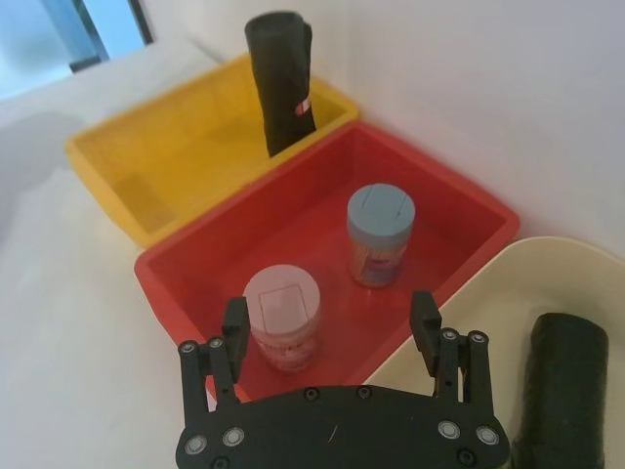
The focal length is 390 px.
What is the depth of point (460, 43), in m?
0.273
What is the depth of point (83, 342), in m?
0.319
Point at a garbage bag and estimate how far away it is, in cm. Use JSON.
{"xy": [280, 82], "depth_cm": 31.2}
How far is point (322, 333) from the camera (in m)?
0.309
